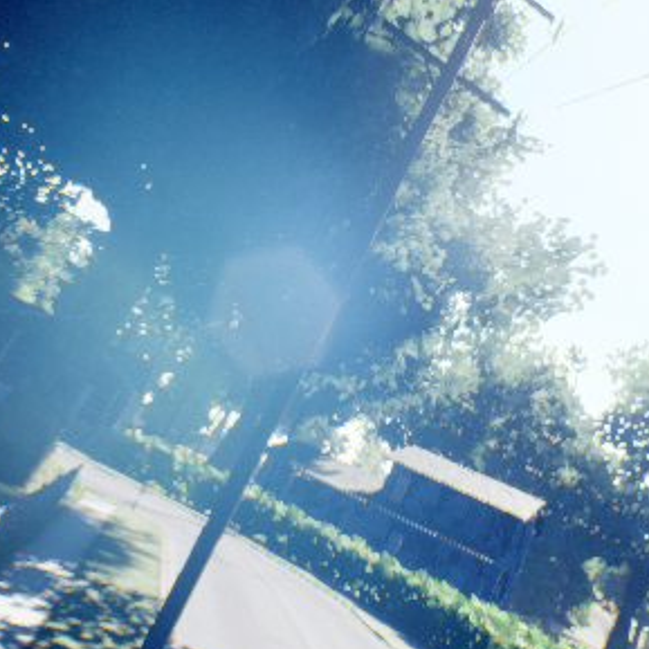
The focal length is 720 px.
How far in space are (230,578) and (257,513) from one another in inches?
651

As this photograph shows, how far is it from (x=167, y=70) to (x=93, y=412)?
34472 mm

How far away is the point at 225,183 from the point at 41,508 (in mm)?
9596

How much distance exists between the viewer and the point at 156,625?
733 cm

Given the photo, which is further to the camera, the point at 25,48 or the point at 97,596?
the point at 25,48

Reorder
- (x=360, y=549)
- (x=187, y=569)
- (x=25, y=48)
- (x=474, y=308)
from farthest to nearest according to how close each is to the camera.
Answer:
(x=360, y=549) → (x=474, y=308) → (x=25, y=48) → (x=187, y=569)

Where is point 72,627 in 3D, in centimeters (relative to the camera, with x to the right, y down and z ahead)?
(-402, 488, 1302)

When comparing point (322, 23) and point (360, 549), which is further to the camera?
point (360, 549)

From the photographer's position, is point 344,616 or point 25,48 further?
point 344,616

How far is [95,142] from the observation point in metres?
17.9

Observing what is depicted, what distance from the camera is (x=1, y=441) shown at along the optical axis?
23717mm

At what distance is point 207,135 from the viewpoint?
853 inches

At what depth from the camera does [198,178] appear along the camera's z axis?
843 inches

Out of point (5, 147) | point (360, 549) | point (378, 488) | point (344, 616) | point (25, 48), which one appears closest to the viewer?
point (25, 48)

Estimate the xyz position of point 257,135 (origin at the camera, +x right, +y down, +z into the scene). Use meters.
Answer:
(-1.82, -5.45, 20.26)

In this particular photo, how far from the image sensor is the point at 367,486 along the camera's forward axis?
190ft

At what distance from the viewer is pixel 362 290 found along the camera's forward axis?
23319 mm

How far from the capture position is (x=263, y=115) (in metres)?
19.7

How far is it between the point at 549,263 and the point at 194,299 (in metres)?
15.0

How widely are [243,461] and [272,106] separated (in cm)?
1523

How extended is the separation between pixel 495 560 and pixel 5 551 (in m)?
38.0

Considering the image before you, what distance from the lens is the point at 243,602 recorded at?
73.6 feet

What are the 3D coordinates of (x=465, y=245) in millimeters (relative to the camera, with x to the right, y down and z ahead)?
(5748, -3253, 28010)
